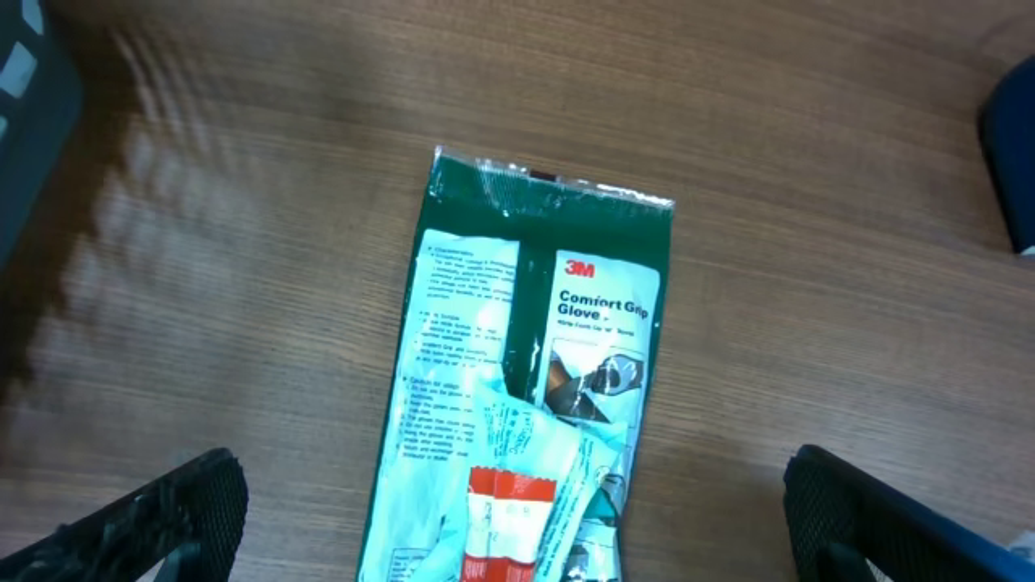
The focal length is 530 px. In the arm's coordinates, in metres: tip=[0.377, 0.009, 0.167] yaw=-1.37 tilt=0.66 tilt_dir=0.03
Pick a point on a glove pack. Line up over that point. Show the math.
Glove pack: pixel (542, 372)
Going straight down, the gripper lands at: (478, 429)
Gap right in the image ≈ 0.034 m
Gap up in the image ≈ 0.026 m
Image right, in the arm's axes = (cos(yaw), sin(yaw)) = (cos(-1.37), sin(-1.37)) = (0.199, -0.980)
Image up, in the arm's axes = (-sin(yaw), cos(yaw)) = (0.980, 0.199)
Move = gap right × image right + gap up × image up = 0.034 × (0.199, -0.980) + 0.026 × (0.980, 0.199) = (0.032, -0.028) m
New position = tip + move = (0.377, 0.009) + (0.032, -0.028) = (0.409, -0.019) m
Length of the move = √(0.032² + (-0.028)²) = 0.043 m
Already lined up (within 0.02 m)? 0.043 ≥ 0.02, so no
